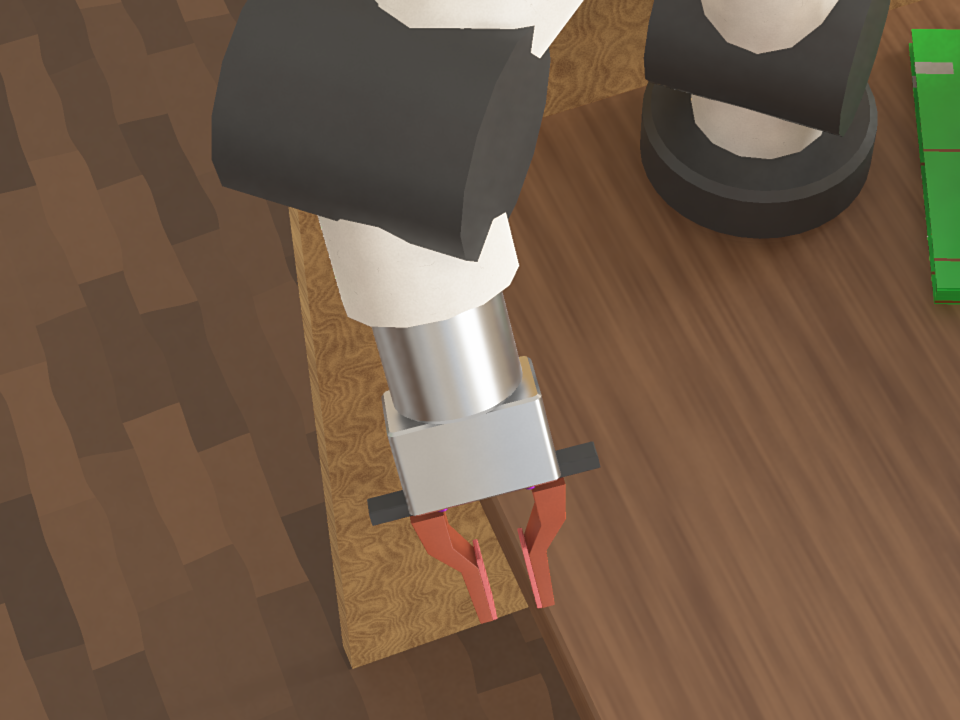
In this image, the depth of pixel (694, 20) is roughly 1.097 metres.
Pixel (387, 608) has a depth from the camera of 1.673 metres.
The scene depth at pixel (513, 170) is 0.875 metres.
The camera is separated from pixel (397, 460) by 0.908 metres.
The camera is separated from pixel (377, 145) by 0.824 metres.
The z-distance from the camera to pixel (317, 128) is 0.829 metres.
